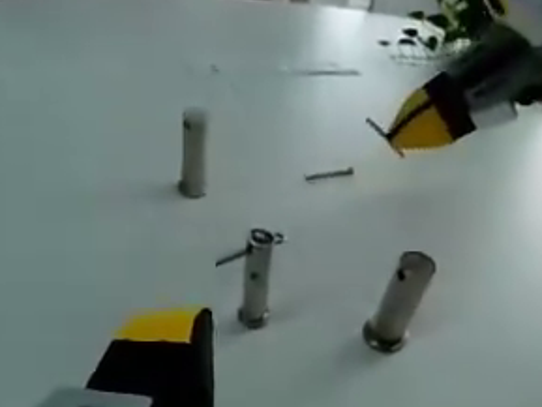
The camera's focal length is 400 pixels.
Q1. What's the camera depth reading for the spot at 203,291? Measure in m. Round it.
A1. 0.24

Q2. How much farther into the scene does the spot at 214,207 lie than the spot at 355,379? Measure in m. Round it.
A2. 0.10

Q3. distance from the spot at 355,379 to the spot at 233,72? Measure in m. Round it.
A3. 0.45

Q4. Based on this photo, what's the distance between the spot at 203,291 and the spot at 194,209? Measure in m. Round it.
A4. 0.08

Q5. From the spot at 128,122, how far is the spot at 214,207? Measure in m. Round it.
A5. 0.15

Q6. What depth does the camera see the spot at 233,72 at? Measure in m. Round it.
A6. 0.54

